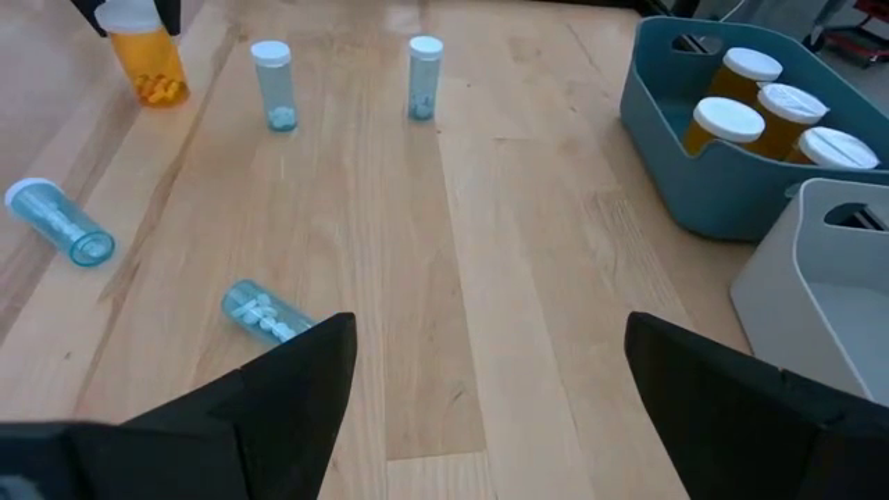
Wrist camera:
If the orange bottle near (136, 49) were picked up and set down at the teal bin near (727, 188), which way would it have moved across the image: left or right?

right

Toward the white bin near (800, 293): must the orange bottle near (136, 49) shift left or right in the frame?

right

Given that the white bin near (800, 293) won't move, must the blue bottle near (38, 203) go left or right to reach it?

right

